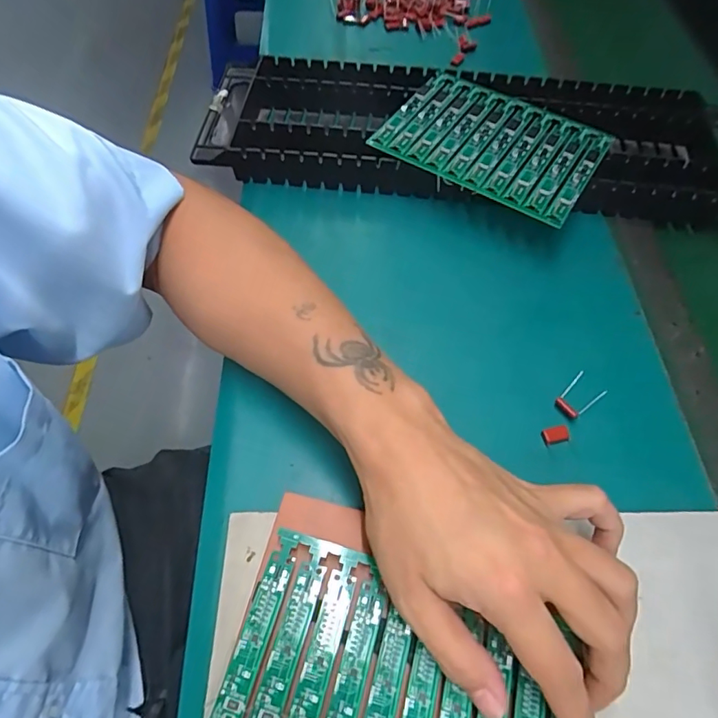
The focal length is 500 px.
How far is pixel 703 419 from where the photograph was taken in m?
0.329

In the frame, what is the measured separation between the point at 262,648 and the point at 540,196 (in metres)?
0.344

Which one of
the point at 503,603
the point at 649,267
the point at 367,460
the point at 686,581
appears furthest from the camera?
the point at 649,267

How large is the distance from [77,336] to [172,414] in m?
0.838

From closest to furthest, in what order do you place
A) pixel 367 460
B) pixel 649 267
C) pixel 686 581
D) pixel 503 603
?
pixel 503 603 → pixel 367 460 → pixel 686 581 → pixel 649 267

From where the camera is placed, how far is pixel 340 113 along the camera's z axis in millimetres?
469

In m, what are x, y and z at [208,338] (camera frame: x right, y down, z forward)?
(-0.098, -0.013, 0.326)

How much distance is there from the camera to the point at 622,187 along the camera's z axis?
0.398 meters

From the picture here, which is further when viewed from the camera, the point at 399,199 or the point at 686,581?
the point at 399,199

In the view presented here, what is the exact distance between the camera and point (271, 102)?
1.553 feet

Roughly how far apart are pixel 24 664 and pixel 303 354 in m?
0.238

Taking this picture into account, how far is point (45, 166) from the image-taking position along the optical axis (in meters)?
0.256

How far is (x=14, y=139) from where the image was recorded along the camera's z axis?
0.812ft

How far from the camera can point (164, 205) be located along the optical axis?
31.1 cm

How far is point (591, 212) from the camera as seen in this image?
16.41 inches

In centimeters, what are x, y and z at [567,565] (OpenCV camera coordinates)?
(9.4, 9.3, 22.7)

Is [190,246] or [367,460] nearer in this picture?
[367,460]

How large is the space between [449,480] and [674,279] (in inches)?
10.46

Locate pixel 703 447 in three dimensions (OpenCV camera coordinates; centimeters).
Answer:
(21.8, 5.6, 31.9)

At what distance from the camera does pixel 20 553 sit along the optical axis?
27.6 cm

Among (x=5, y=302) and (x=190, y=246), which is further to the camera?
(x=190, y=246)

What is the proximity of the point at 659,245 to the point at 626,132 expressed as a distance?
128 mm
